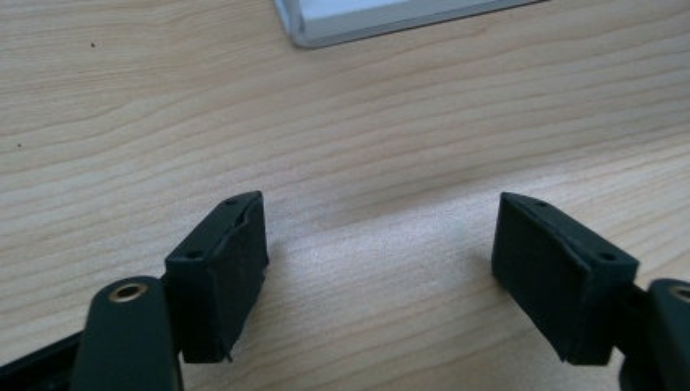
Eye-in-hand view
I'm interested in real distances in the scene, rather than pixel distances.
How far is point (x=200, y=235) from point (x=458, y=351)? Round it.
7 centimeters

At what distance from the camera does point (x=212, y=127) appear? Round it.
13 centimeters

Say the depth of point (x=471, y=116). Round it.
13 centimeters

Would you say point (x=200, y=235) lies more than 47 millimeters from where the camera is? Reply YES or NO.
YES

